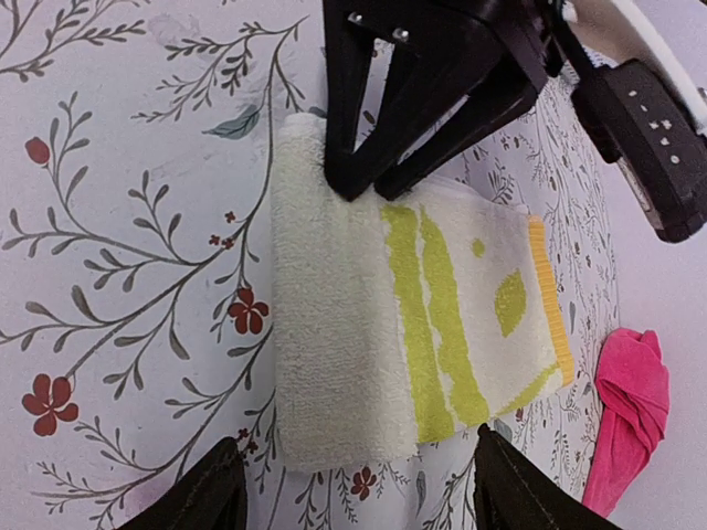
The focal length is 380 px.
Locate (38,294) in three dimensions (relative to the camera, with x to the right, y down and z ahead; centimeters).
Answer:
(-9.3, 0.9, 8.3)

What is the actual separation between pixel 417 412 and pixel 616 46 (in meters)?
0.153

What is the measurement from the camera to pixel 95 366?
0.091 metres

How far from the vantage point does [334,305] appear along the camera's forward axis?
0.131 meters

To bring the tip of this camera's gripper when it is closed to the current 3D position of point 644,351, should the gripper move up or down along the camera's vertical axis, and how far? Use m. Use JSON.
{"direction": "down", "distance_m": 0.045}

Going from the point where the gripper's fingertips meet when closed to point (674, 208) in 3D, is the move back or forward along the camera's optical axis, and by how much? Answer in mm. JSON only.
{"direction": "back", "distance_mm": 24}

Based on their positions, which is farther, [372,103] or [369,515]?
[372,103]

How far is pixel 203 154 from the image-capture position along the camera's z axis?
0.408ft

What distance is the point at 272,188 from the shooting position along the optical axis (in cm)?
14.0

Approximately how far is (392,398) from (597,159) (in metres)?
0.565

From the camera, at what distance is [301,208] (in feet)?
0.448

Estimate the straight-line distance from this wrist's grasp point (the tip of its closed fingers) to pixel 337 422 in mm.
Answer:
29

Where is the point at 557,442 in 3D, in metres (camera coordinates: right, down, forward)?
(0.171, 0.152, 0.261)

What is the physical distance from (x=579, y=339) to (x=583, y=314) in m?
0.033

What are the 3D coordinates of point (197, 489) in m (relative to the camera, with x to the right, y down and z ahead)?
(-0.033, 0.048, 0.065)

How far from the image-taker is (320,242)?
0.136 m

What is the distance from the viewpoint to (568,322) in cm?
30.0

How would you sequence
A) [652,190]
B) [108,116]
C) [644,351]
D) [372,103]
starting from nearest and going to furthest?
[652,190] → [108,116] → [372,103] → [644,351]

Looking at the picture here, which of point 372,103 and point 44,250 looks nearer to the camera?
point 44,250

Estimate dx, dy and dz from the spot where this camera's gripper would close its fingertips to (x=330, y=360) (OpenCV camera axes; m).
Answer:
(-0.010, -0.019, 0.033)

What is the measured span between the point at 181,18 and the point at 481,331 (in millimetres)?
206

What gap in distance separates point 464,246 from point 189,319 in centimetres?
13.6

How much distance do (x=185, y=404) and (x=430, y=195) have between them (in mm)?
142

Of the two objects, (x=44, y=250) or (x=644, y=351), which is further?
(x=644, y=351)

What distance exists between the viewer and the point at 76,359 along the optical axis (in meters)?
0.087

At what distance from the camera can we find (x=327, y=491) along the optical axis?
13.0 cm

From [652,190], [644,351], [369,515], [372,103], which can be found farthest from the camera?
[644,351]
